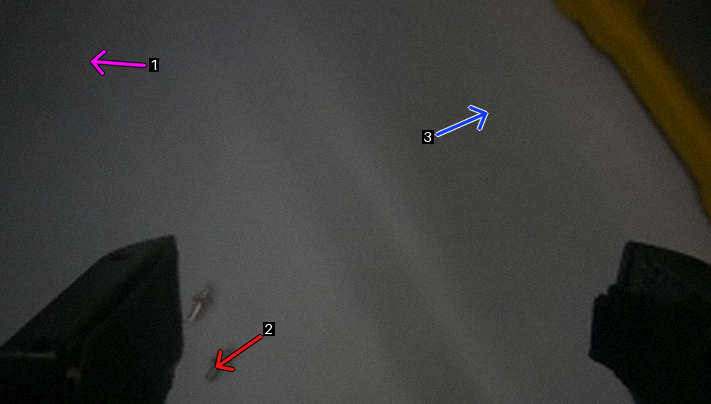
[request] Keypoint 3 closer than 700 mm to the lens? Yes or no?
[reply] yes
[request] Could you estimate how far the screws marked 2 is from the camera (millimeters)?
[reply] 255 mm
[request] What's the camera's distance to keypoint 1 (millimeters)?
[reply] 285 mm
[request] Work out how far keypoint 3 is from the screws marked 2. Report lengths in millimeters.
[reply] 180 mm
